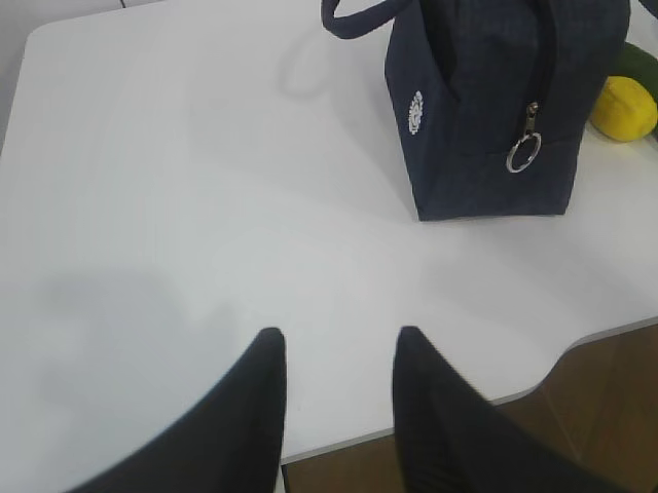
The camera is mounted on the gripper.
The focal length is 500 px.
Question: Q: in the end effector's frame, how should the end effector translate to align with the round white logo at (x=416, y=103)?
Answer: right by 7 centimetres; up by 2 centimetres

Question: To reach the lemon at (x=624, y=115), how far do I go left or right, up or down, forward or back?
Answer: right by 25 centimetres; up by 1 centimetre; forward by 35 centimetres

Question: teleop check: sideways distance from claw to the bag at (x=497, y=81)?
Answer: right by 10 centimetres

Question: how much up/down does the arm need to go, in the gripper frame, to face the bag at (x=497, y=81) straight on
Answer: up by 5 centimetres

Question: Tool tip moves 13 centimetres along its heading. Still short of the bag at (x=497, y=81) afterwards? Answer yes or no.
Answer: yes

